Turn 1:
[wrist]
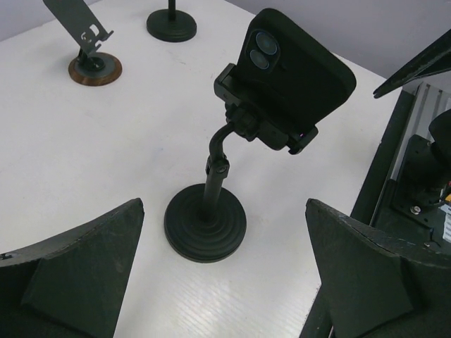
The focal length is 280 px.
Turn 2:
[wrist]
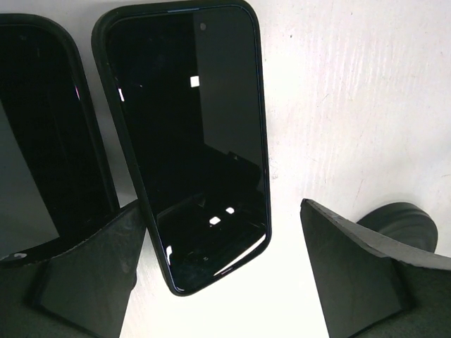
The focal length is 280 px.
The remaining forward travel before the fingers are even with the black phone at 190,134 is 0.02 m.
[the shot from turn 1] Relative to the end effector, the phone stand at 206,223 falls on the left.
